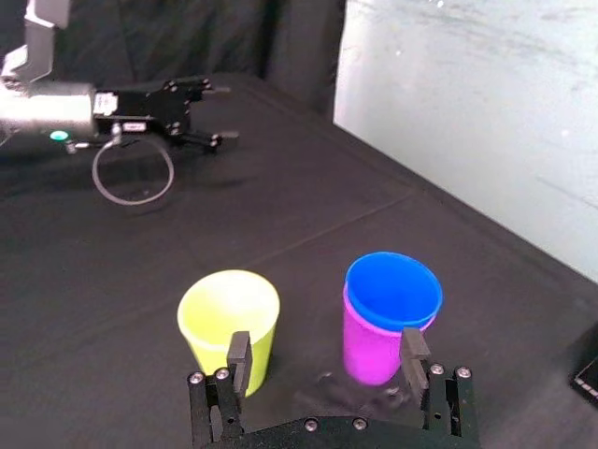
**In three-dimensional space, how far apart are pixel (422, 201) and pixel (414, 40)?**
About 48.2 cm

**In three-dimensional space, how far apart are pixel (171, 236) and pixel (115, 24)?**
About 53.4 cm

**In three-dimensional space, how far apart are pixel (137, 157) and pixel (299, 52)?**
About 51.7 cm

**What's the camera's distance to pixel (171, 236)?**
About 41.0 cm

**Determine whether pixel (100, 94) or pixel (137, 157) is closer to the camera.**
Pixel (100, 94)

